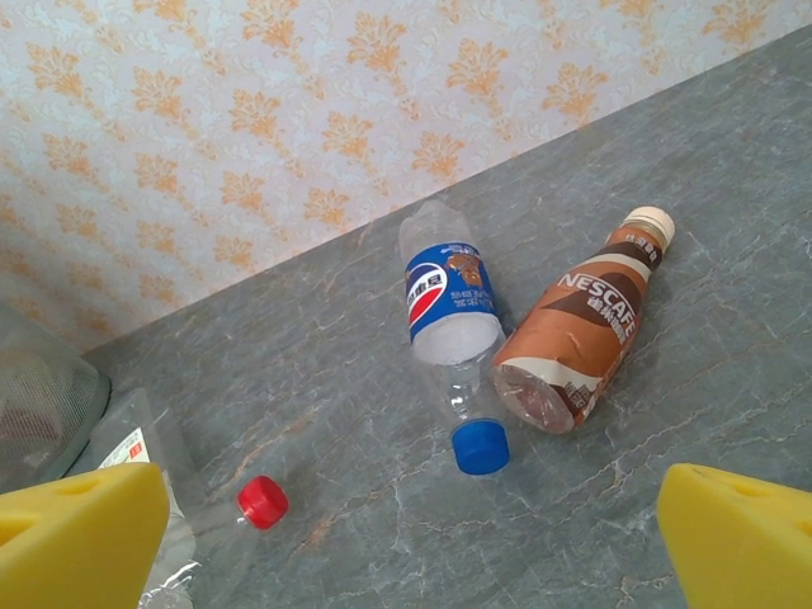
(1) If the red cap near (263, 501) is dragged toward the brown-label bottle near (586, 333), which side of the red cap near (263, 501) leads, left or right? Format: JSON
Solution: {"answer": "right"}
(2) From the camera's view, to catch the blue-label bottle near (447, 298) before it topples sideways into the red cap near (263, 501), put the support on its left or right side? Format: JSON
Solution: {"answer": "left"}
(3) Which has fewer pixel columns between it and the image's right edge: the blue-label bottle near (447, 298) or the brown-label bottle near (586, 333)? Format: JSON
Solution: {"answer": "the brown-label bottle"}
(4) Trimming the image upward from its lower edge, which of the red cap near (263, 501) or the blue-label bottle near (447, 298) is the last to be trimmed off? Format: JSON
Solution: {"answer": "the blue-label bottle"}
